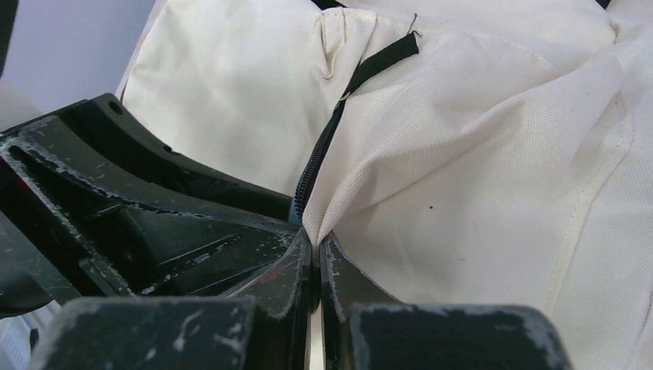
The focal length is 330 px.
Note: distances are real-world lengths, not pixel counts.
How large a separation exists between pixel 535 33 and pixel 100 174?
23.0 centimetres

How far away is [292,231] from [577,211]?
0.147 m

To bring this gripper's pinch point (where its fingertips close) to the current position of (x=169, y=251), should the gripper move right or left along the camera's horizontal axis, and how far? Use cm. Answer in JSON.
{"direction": "left", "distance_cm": 6.4}

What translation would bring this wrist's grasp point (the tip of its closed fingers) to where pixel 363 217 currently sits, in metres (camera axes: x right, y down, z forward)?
(0.025, -0.003, 0.044)

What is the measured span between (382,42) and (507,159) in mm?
98

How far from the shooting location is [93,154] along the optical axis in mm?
124

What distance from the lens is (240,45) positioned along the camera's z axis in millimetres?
256

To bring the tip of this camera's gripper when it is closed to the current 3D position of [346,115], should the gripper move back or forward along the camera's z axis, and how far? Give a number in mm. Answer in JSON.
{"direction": "forward", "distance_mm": 22}

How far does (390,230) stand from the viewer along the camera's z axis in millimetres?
197

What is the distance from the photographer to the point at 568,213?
172 mm

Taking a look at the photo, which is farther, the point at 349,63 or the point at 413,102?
the point at 349,63

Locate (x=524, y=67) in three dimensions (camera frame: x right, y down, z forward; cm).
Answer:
(10.9, -6.6, 18.2)

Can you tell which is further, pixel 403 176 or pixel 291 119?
pixel 291 119

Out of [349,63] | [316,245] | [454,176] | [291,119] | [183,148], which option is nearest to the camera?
[316,245]

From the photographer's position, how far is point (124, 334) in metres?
0.031

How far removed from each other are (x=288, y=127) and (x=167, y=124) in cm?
11.5

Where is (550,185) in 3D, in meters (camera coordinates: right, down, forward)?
(0.117, -0.001, 0.173)

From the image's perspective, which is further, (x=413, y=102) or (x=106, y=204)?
(x=413, y=102)

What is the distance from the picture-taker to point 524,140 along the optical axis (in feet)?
0.555

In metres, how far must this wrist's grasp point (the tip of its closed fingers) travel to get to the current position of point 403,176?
0.055

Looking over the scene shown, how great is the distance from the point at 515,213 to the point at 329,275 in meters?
0.135

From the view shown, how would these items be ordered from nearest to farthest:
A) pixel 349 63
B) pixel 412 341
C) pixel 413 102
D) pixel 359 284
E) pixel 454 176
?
pixel 412 341
pixel 359 284
pixel 413 102
pixel 454 176
pixel 349 63

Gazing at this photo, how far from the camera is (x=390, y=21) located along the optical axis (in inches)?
7.87

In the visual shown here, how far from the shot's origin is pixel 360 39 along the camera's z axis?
8.08 inches

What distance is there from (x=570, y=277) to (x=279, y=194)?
0.521ft

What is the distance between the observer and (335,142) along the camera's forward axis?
165 millimetres

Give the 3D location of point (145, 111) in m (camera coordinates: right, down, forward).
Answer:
(-0.157, -0.066, 0.286)
